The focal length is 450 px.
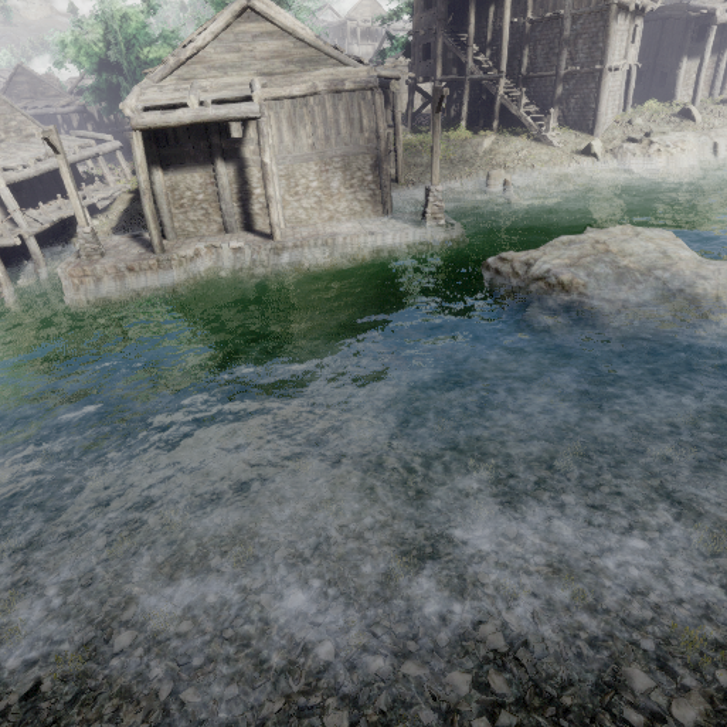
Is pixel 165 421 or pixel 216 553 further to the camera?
pixel 165 421

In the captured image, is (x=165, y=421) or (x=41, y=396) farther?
(x=41, y=396)

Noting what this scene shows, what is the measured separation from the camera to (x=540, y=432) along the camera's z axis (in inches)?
351

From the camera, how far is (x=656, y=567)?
19.9 ft

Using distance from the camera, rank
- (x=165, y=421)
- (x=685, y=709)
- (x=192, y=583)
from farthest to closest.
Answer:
1. (x=165, y=421)
2. (x=192, y=583)
3. (x=685, y=709)

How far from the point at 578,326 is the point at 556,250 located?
274cm

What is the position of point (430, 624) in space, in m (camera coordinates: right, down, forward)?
(0.76, 3.03, 5.60)

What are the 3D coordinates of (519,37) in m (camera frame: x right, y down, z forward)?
(9.50, -20.05, 27.03)

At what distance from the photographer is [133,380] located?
480 inches

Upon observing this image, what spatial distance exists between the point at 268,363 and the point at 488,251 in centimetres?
1029

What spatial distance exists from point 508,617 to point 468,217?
18467 millimetres

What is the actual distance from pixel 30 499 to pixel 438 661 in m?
7.90

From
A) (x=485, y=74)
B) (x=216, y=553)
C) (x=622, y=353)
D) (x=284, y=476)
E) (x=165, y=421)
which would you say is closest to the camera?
(x=216, y=553)

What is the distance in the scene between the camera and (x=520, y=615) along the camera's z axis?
5.60 metres

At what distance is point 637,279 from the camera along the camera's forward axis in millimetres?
12072

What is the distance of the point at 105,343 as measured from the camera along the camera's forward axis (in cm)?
1433

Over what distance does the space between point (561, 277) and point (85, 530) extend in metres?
11.9

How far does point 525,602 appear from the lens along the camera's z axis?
18.7 ft

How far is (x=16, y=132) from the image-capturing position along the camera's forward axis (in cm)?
2174

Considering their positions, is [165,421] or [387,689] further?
[165,421]

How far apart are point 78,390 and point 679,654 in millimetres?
13183

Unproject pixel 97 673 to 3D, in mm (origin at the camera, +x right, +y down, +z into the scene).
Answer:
(-3100, 3570, 5350)

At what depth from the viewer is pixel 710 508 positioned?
693cm
